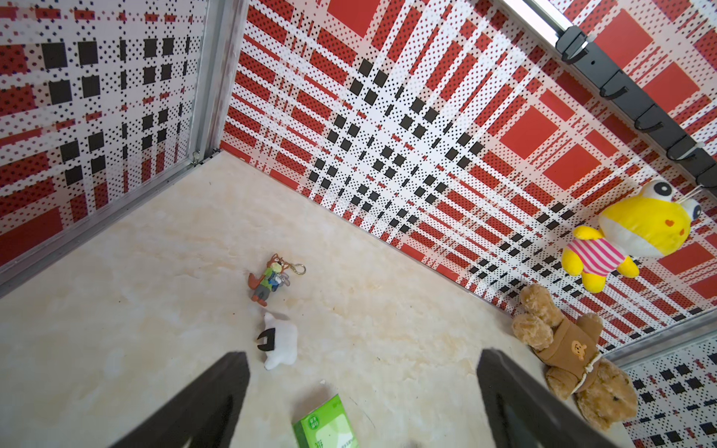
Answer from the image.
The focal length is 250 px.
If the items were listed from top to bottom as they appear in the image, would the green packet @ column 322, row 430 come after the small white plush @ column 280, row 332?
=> yes
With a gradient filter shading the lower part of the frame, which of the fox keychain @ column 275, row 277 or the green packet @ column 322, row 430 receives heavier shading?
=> the green packet
